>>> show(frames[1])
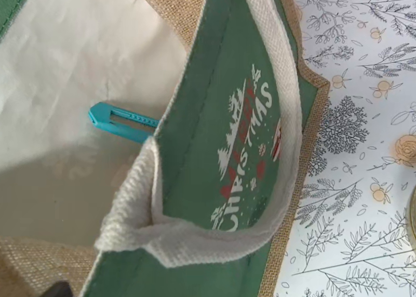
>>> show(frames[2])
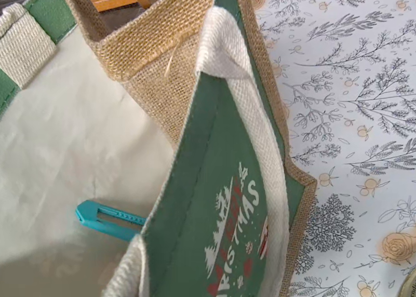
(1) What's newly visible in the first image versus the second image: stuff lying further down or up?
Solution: down
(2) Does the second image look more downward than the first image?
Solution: no
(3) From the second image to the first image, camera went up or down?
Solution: down
